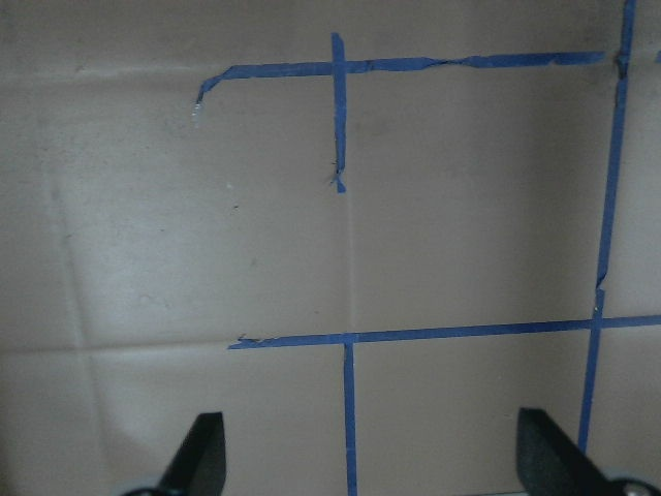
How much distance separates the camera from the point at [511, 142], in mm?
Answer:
Its depth is about 413 mm.
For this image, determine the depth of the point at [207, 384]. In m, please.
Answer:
Approximately 0.464 m.
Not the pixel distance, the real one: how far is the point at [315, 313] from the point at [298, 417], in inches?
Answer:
Somewhere around 4.5 in.
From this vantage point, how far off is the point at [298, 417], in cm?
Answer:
47.8 cm, roughly.
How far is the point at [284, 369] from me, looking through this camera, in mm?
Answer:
Estimated at 463 mm.
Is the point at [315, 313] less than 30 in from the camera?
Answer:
yep
